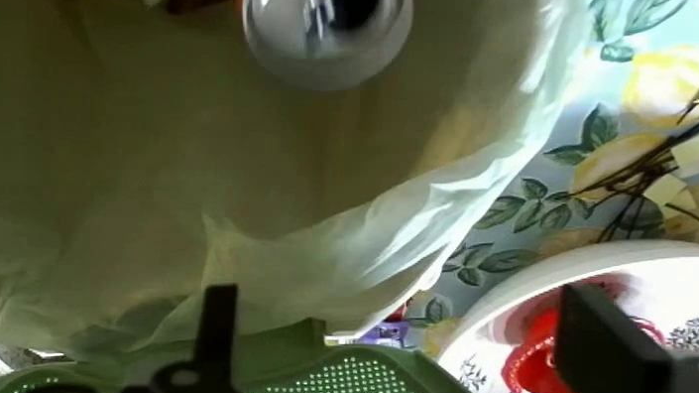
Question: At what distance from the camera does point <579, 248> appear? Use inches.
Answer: ~27.0 inches

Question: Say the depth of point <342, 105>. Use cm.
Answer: ~36.0 centimetres

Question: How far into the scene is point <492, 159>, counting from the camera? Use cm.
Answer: ~27.2 centimetres

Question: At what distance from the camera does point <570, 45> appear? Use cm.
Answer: ~26.3 centimetres

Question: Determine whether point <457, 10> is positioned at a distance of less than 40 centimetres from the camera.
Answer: yes

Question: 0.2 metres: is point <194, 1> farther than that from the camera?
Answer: yes

